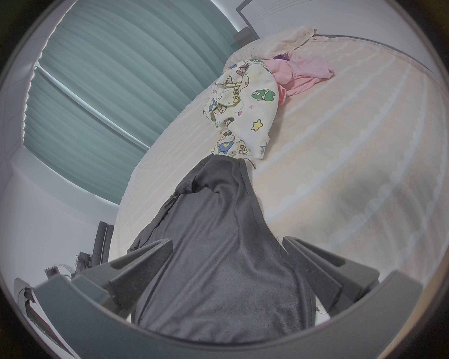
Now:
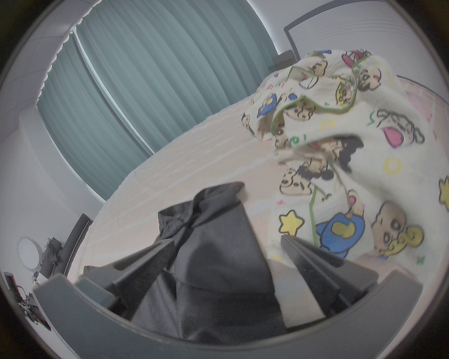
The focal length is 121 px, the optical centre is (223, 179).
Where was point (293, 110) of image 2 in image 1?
[217, 109]
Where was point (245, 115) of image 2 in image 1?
[203, 110]
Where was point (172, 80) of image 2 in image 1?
[146, 80]
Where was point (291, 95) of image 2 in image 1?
[216, 102]
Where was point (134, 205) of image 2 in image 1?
[154, 181]
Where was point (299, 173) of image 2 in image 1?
[224, 135]
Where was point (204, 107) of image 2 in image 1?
[180, 95]
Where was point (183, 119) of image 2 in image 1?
[166, 111]
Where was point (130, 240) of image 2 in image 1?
[160, 194]
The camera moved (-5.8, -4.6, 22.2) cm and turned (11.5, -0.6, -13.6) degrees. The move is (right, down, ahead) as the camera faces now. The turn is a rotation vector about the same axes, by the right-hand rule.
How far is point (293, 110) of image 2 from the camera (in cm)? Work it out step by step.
Match in image 1: (217, 109)
Lens distortion: too large to triangulate
Depth by eye ≈ 11.9 cm
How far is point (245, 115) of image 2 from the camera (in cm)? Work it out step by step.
Match in image 1: (203, 110)
Lens distortion: too large to triangulate
Depth by eye ≈ 22.2 cm
